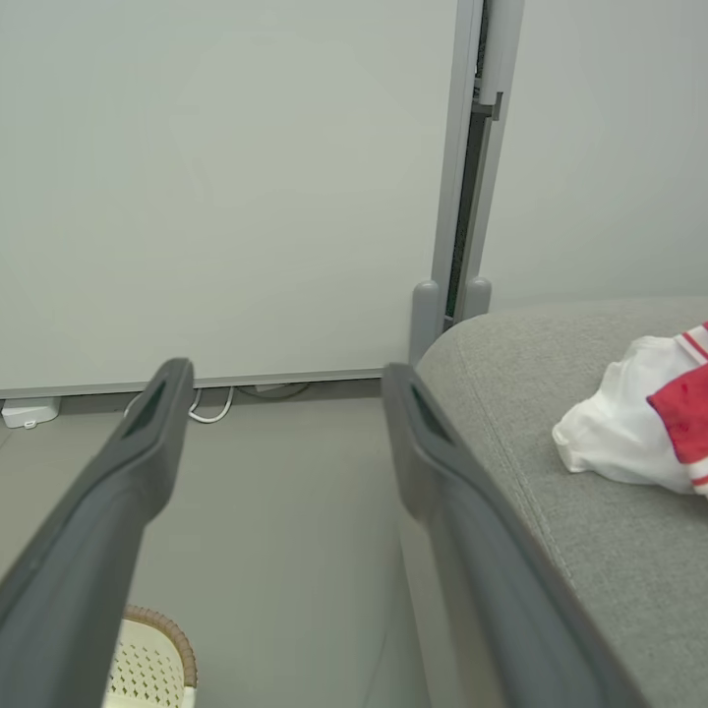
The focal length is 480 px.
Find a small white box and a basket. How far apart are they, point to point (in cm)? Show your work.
Small white box: at (26, 411), depth ≈ 88.0 cm
Basket: at (152, 679), depth ≈ 44.8 cm
Offset in the image plane ≈ 40.8 cm
Depth offset = 88.0 − 44.8 = 43.2 cm
Straight-line distance = √(offset in the image plane² + depth offset²) = √(40.8² + 43.2²) = 59.4 cm
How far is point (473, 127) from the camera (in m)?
0.629
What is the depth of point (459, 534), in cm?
7.0
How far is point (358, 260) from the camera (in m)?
0.725
